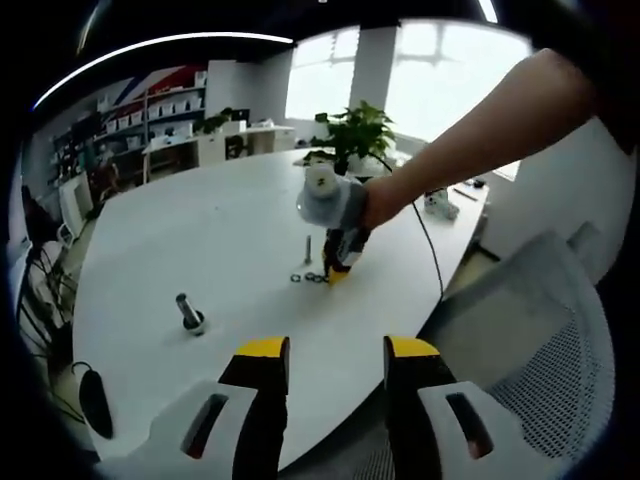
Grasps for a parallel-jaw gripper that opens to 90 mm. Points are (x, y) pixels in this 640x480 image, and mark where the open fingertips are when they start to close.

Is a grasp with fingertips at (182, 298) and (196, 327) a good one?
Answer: Yes

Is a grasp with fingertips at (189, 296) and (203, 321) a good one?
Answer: Yes

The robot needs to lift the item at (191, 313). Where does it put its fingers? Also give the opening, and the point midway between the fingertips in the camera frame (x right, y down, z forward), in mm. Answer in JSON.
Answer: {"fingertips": [[177, 319], [201, 307]], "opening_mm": 42, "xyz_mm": [-200, 95, 232]}

